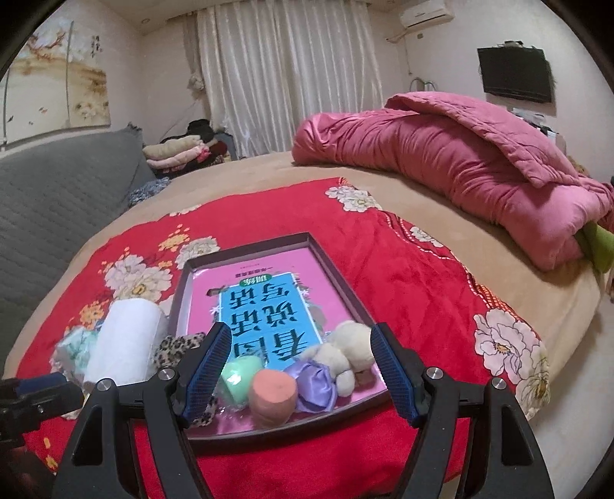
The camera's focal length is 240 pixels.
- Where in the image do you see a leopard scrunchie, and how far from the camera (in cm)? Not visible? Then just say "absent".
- (178,346), 20.1 cm
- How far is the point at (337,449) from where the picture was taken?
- 14.5 cm
